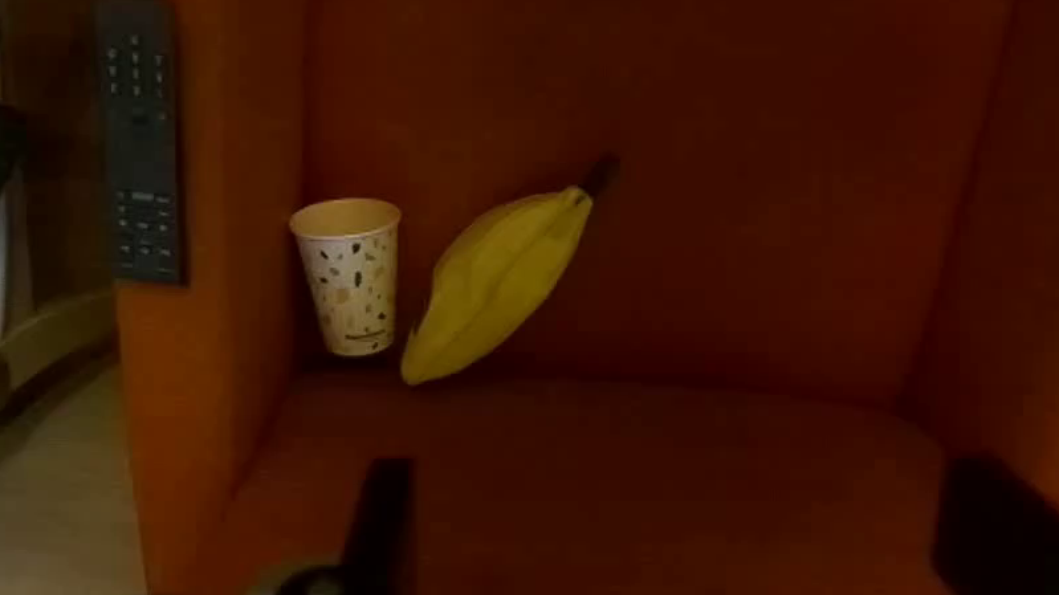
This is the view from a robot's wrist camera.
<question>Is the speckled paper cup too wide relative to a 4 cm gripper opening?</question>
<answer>yes</answer>
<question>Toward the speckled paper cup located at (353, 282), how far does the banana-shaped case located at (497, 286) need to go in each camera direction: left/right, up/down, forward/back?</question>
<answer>11.5 cm to the left / 0.3 cm up / 0.0 cm back</answer>
